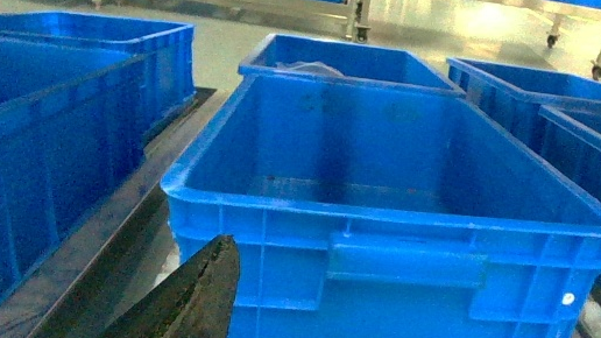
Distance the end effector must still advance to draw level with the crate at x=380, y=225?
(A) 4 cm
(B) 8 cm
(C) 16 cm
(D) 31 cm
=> C
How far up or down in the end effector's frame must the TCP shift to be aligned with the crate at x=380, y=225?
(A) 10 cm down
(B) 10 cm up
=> A
